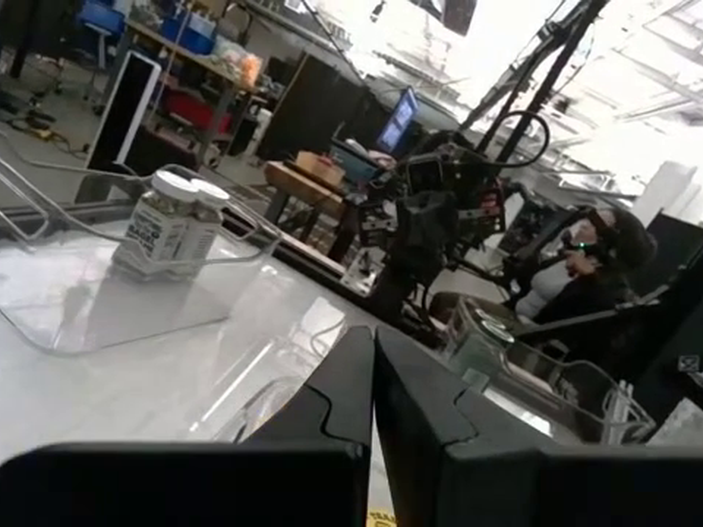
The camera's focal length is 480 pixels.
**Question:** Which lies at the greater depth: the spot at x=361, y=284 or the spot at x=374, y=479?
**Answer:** The spot at x=361, y=284.

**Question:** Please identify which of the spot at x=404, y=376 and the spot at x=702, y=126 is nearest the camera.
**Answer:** The spot at x=404, y=376.

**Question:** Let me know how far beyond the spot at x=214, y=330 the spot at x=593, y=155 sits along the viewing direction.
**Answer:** 385.9 cm.

